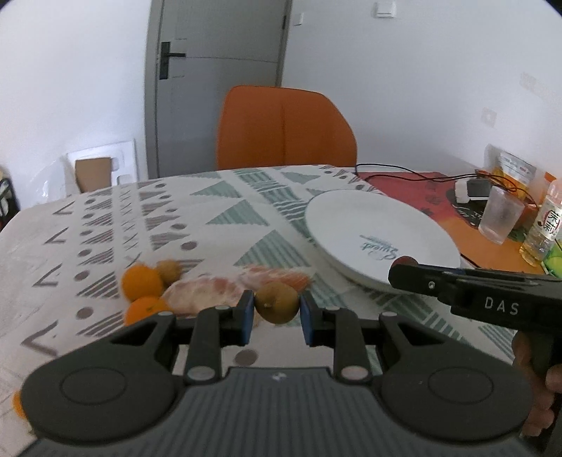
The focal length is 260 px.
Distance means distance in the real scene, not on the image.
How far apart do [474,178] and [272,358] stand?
64.5 centimetres

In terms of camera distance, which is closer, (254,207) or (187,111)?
(254,207)

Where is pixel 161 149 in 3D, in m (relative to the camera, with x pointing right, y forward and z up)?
(-0.725, 1.444, 0.528)

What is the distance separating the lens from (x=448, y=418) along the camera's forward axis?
0.121ft

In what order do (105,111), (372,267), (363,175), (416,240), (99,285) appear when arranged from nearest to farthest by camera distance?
(99,285), (372,267), (416,240), (363,175), (105,111)

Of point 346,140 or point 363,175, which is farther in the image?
point 346,140

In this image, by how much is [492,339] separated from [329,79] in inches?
53.09

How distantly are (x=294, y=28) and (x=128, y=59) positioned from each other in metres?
1.037

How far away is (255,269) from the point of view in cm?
24.6

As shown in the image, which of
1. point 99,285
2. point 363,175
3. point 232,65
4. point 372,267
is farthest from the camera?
point 232,65

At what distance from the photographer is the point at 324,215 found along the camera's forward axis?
329 mm

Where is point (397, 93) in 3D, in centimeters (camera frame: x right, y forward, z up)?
(47.5, 85.8, 56.6)

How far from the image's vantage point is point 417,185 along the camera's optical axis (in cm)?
59.3

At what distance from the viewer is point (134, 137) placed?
1319 mm

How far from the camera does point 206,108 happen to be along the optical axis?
4.724 feet

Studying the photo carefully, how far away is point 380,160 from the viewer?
1.038 metres

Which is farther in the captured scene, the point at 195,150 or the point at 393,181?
the point at 195,150

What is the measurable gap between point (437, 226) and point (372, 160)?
842mm

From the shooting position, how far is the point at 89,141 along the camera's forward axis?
1.174 metres

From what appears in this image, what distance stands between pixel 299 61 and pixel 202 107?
66.1cm

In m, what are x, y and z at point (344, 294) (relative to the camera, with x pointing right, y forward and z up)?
(0.065, 0.251, -0.060)

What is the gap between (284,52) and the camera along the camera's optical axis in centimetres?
143.3

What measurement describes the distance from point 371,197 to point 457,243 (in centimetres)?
18.8
